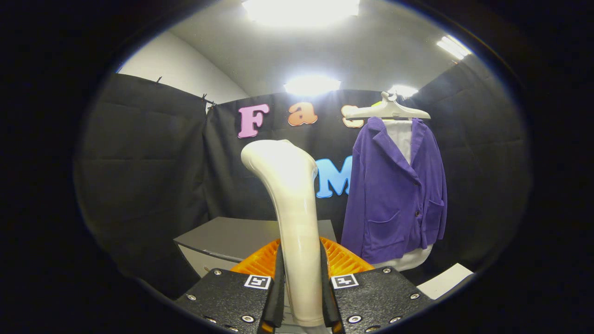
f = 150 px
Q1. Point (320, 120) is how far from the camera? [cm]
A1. approximately 105.0 centimeters

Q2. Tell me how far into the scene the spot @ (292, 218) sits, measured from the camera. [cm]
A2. approximately 12.2 centimeters

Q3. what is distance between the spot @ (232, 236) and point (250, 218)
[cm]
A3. approximately 57.2 centimeters

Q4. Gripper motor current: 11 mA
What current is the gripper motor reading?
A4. 11 mA

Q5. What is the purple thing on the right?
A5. It is a purple jacket on a hanger.

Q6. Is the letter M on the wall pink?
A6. No, it's blue.

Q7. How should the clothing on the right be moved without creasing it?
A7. Lift it by its hanger.

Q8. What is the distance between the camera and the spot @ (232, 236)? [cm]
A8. approximately 42.5 centimeters

